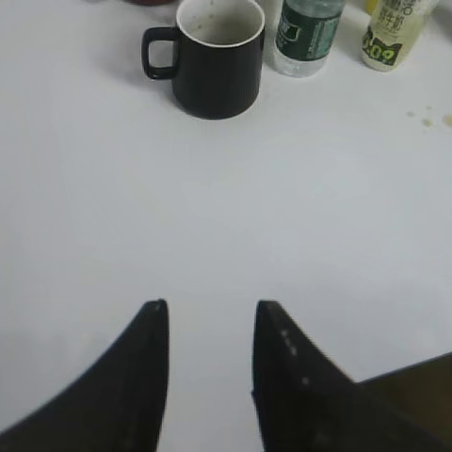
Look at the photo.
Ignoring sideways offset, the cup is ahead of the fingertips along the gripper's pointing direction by 38.4 cm.
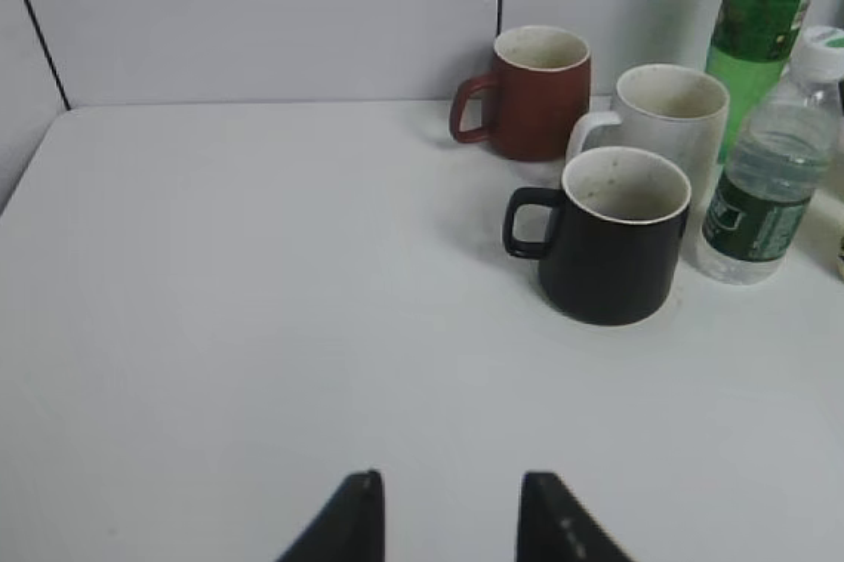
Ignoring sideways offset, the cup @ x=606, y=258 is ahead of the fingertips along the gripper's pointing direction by 33.2 cm.
